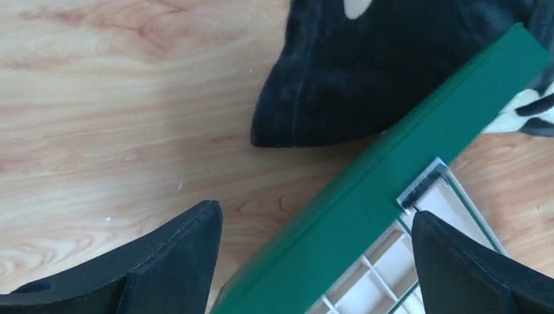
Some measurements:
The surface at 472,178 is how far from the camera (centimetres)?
47.1 centimetres
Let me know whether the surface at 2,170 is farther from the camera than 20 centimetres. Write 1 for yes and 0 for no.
1
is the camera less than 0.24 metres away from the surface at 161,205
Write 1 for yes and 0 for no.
0
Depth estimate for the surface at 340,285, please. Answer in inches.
14.8 inches
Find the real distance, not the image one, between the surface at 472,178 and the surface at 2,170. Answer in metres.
0.460 metres
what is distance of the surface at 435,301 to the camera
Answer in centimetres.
11.4 centimetres
